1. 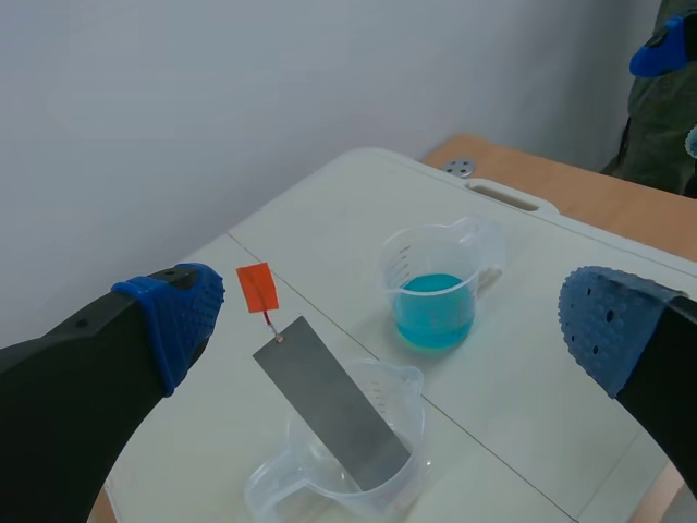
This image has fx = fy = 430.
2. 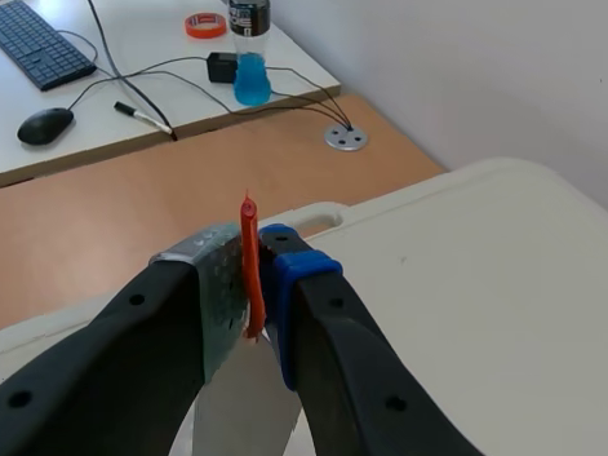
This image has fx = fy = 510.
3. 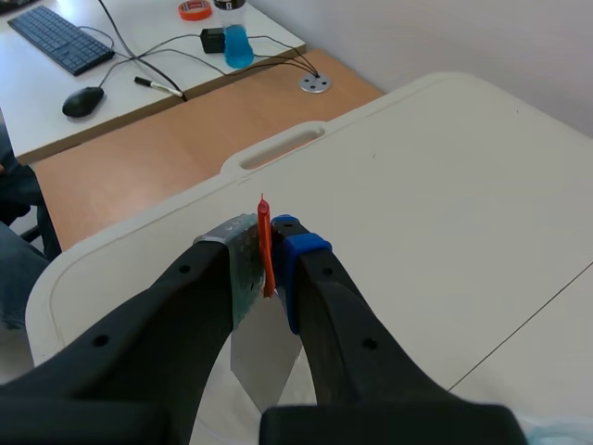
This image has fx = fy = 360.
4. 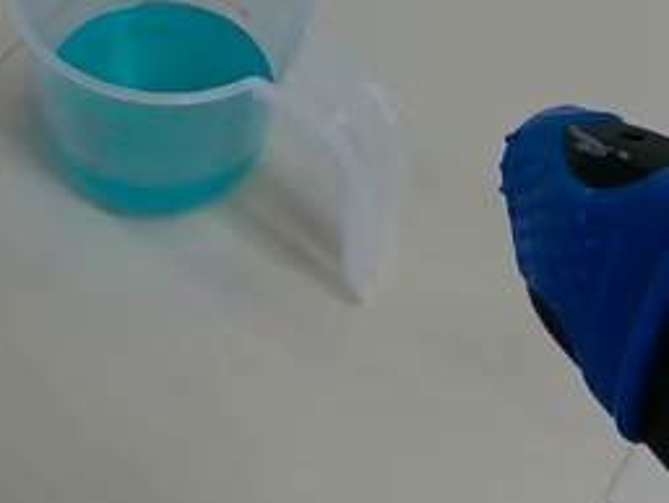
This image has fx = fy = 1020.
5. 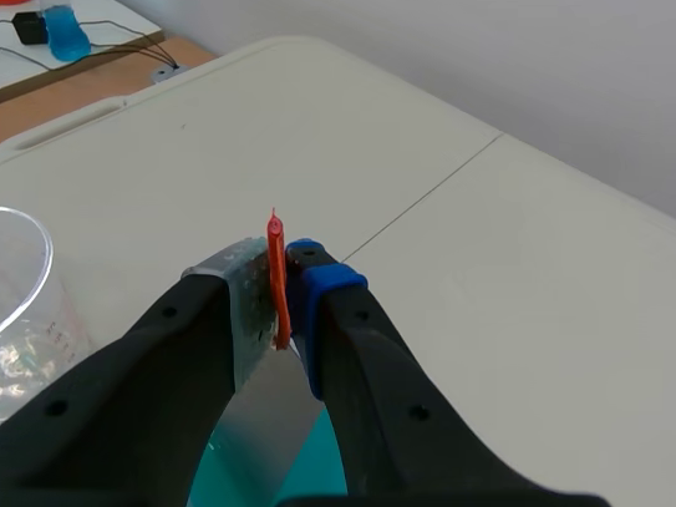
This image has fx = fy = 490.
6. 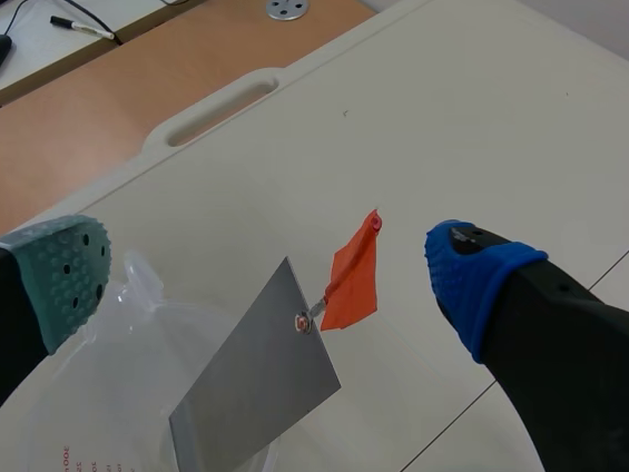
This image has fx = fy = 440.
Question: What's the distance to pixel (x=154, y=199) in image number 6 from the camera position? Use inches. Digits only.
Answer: 12.1

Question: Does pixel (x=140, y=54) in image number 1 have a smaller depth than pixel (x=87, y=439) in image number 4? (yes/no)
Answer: No.

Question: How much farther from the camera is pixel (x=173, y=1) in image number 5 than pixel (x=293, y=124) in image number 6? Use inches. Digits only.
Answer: 22.7

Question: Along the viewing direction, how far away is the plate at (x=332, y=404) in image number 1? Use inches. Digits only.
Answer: 12.0

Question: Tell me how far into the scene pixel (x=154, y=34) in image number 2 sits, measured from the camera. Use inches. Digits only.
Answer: 43.2

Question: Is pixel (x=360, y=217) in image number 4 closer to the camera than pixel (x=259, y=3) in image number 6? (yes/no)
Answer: Yes.

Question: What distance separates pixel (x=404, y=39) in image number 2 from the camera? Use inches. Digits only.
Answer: 32.2

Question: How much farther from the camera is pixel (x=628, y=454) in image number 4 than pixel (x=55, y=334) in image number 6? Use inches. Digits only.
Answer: 9.1

